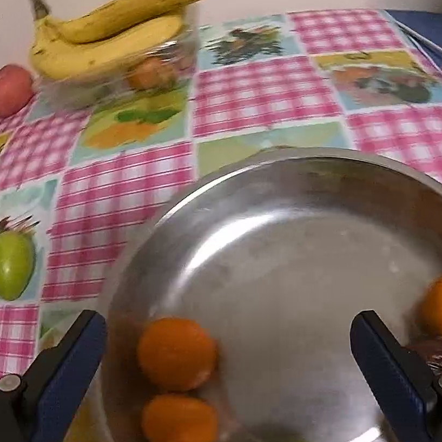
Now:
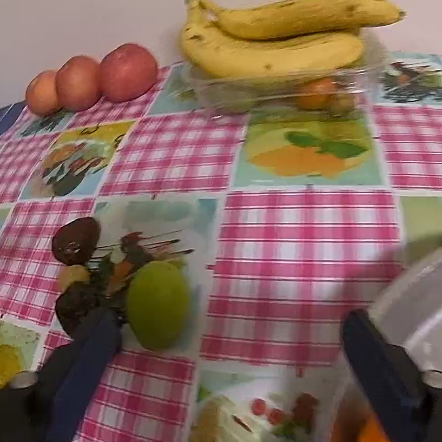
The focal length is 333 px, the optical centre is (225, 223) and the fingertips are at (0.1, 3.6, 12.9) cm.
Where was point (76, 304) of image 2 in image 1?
out of view
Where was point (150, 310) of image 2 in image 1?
out of view
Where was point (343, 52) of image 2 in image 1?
[158, 33]
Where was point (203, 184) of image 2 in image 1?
[50, 169]
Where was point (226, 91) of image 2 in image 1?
[65, 90]
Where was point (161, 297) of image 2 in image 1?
[5, 260]
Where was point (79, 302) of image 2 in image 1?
out of view
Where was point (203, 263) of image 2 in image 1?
[45, 229]
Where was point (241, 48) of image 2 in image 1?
[76, 51]
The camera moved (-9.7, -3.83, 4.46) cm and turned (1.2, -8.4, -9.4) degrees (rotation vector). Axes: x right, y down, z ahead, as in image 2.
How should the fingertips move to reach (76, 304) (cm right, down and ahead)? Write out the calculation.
Same point in image 1: out of view, so can't triangulate
Depth by eye ≈ 19.2 cm
Right of the camera ≈ -9.5 cm
Down from the camera ≈ 5.2 cm
From the fingertips = (right, down, depth) − fingertips = (-9.5, 5.2, 19.2) − (0.1, 3.6, 12.9) = (-9.6, 1.6, 6.3) cm
Between the fingers? no
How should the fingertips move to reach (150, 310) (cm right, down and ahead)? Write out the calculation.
Same point in image 1: out of view, so can't triangulate
Depth by eye ≈ 18.1 cm
Right of the camera ≈ -4.3 cm
Down from the camera ≈ 5.0 cm
From the fingertips = (right, down, depth) − fingertips = (-4.3, 5.0, 18.1) − (0.1, 3.6, 12.9) = (-4.4, 1.4, 5.2) cm
Between the fingers? no
